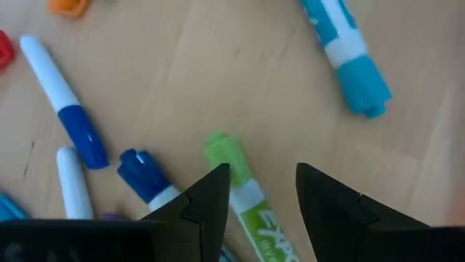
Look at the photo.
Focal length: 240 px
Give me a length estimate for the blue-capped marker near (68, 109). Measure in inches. 3.3 in.
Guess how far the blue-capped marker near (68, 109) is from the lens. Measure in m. 0.122 m.
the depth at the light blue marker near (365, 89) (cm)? 10.6 cm.
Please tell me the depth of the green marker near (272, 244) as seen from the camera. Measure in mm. 110 mm.
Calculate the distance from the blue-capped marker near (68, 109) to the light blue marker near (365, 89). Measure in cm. 14.7 cm.
